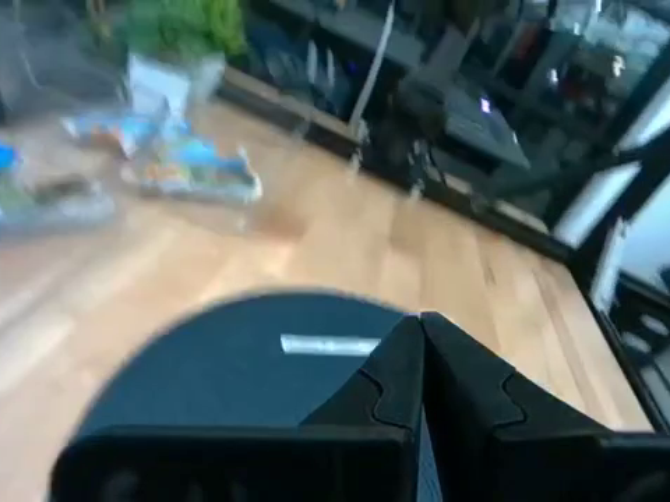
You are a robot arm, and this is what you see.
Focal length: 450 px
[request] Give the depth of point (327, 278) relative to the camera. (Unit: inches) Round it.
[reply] 18 in
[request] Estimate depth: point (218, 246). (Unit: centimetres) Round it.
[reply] 42 cm
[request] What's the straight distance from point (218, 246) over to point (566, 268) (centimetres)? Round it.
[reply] 60 cm
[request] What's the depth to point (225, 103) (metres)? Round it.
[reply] 0.73 m
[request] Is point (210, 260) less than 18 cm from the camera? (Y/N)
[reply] N
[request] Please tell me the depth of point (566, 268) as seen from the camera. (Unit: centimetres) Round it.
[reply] 75 cm
